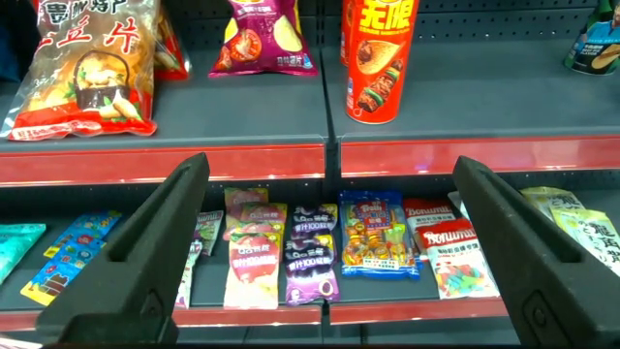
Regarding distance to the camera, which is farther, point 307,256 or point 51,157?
point 307,256

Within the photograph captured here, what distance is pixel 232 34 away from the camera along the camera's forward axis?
462mm

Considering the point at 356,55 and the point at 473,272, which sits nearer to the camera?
the point at 356,55

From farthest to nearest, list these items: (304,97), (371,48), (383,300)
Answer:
(383,300) → (304,97) → (371,48)

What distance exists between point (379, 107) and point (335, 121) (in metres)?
0.056

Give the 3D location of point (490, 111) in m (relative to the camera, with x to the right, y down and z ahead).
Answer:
(0.226, -0.088, 0.391)

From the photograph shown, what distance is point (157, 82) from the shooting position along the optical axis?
485 mm

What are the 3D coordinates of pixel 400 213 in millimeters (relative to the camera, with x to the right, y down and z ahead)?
(219, 76, 760)

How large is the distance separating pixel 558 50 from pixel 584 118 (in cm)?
24.8

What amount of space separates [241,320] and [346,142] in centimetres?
47.6

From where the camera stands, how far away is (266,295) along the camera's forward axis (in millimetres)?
646

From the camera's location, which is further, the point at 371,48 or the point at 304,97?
the point at 304,97

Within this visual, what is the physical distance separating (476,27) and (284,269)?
602 mm

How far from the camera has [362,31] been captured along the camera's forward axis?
32.3cm

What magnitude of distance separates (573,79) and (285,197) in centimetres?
60.8

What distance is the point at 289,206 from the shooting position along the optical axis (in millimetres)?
817

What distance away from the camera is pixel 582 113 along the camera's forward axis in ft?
1.254

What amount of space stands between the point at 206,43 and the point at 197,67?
0.073 metres

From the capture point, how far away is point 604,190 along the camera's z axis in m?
0.854

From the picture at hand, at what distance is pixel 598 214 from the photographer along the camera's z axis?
0.782 meters

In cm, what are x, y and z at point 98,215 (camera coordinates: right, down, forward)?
(-53.8, 8.5, 80.3)

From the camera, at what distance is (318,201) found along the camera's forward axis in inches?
32.15

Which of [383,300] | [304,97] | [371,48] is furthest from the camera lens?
[383,300]
